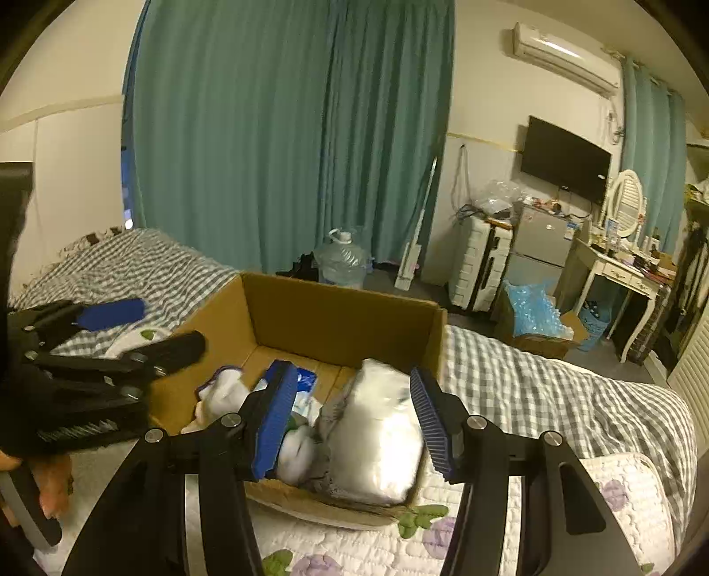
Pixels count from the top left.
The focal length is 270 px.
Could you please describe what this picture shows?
A gripper is positioned in front of an open cardboard box of assorted items on a bed, in a room with green curtains, a wall-mounted TV, a suitcase and a dressing table.
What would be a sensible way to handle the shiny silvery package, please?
Grip it gently around its sides and lift it slowly, so that the wrapping does not tear.
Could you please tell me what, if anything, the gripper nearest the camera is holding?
Its jaws are open and it does not appear to be holding anything.
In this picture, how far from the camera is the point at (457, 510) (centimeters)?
About 17.7 cm.
